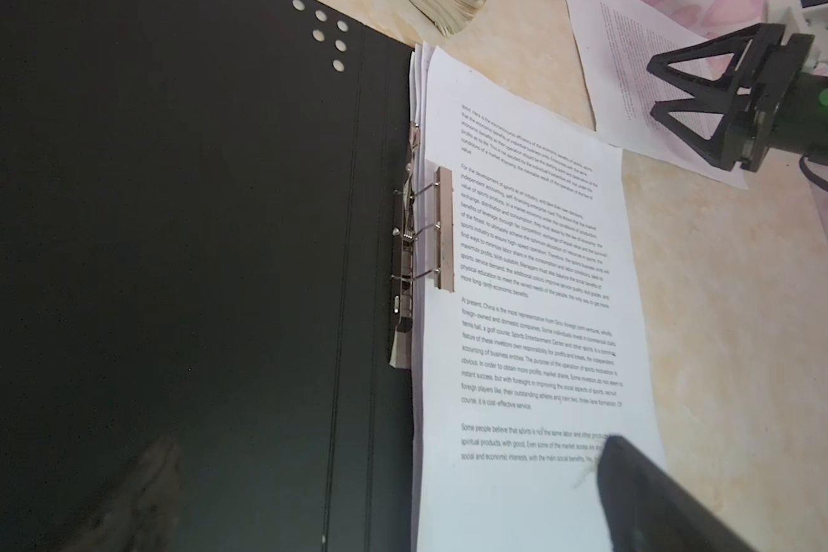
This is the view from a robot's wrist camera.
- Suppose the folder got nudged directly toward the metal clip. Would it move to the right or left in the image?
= right
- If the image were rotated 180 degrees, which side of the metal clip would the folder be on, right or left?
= right
